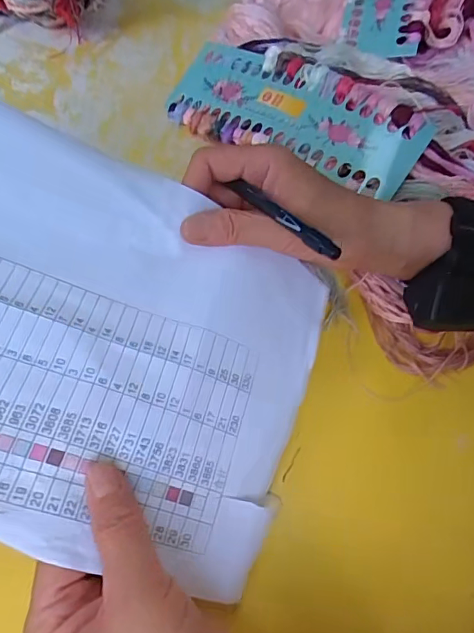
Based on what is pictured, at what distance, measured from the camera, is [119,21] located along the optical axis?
0.563m

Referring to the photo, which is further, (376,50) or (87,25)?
(87,25)

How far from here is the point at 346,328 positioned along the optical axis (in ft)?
1.132

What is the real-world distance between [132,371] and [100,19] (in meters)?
0.494

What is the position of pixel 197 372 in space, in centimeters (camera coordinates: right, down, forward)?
(-2.1, 3.0, 25.3)

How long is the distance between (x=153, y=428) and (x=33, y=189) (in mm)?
145

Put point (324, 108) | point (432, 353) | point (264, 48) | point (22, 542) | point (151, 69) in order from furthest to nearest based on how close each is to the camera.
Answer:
point (151, 69), point (264, 48), point (324, 108), point (432, 353), point (22, 542)

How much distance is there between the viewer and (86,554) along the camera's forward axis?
0.669 ft

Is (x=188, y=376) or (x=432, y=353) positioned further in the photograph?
(x=432, y=353)

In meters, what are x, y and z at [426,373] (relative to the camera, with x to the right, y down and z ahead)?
(0.131, 0.039, 0.324)

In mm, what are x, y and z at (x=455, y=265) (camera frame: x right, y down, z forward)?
(134, -31, 289)

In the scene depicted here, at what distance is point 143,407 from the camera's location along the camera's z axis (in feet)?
0.773

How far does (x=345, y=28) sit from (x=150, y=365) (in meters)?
0.452

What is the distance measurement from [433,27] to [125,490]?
533mm

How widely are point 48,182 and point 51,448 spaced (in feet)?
0.470

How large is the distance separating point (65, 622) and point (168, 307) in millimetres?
151

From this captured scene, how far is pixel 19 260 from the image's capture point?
0.821ft

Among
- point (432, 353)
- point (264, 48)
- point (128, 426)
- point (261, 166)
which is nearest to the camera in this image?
point (128, 426)

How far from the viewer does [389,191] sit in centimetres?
38.0

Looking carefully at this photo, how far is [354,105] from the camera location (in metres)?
0.391

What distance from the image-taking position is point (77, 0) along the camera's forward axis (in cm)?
52.7

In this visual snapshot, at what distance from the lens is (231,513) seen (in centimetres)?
24.2

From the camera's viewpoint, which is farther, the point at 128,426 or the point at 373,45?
the point at 373,45
